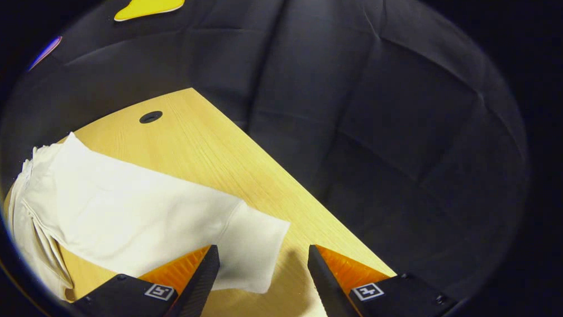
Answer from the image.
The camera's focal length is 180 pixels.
Report the depth value at the table at (212, 133). (in centimetres) Round it. Reply in plain English.
About 27 cm from the camera.
Of the surface at (166, 236) and the surface at (152, 146), which has the smaller depth? Reply in plain English.
That's the surface at (166, 236).
I'd like the distance from the camera to the surface at (352, 184). (in centimetres) Round it. Reply in plain English.
Roughly 51 cm from the viewpoint.
Given the surface at (208, 237) and the surface at (232, 202), return the one closer to the camera. Reply in plain English.
That would be the surface at (208, 237).
How far from the table at (212, 133) is the surface at (359, 246)? (in centimetres) Round it. Reply in plain English.
About 27 cm apart.
